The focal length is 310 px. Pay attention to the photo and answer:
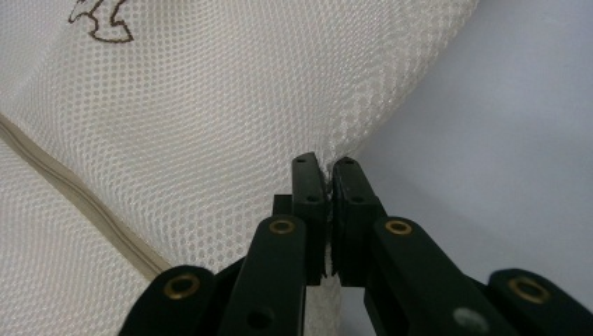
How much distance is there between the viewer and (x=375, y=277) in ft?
0.24

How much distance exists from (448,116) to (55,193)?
0.22 metres

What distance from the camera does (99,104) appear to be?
7.12 inches

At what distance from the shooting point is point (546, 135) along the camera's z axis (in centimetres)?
13.1

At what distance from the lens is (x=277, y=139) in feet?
0.48

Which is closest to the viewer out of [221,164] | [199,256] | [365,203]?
[365,203]

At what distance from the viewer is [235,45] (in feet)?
0.58

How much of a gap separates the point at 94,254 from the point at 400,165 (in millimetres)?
162

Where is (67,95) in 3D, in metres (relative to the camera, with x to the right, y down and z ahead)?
(-0.138, -0.043, 0.183)

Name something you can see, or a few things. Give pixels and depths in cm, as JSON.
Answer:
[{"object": "zipper", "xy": [84, 203], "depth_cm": 17.0}]

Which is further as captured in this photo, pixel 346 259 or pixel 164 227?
pixel 164 227

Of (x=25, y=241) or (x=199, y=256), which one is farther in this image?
(x=25, y=241)

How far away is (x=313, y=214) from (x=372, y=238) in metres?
0.02

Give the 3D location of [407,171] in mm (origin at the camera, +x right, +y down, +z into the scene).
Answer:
(51, 2, 140)

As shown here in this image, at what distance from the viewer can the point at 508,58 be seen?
144 millimetres

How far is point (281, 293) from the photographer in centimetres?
5.3

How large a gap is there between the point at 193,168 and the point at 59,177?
9.2 centimetres

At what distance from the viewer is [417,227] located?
0.07 metres
